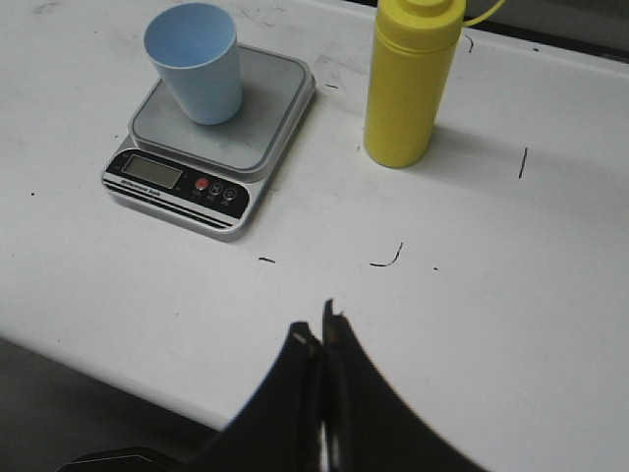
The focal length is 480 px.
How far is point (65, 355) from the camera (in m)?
0.396
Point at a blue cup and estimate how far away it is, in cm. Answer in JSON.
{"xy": [191, 46], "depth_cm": 43.1}
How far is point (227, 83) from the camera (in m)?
0.413
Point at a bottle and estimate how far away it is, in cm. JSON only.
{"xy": [418, 31], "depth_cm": 32.9}
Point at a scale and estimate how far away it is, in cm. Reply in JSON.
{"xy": [200, 177], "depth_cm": 44.8}
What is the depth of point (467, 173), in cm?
46.8
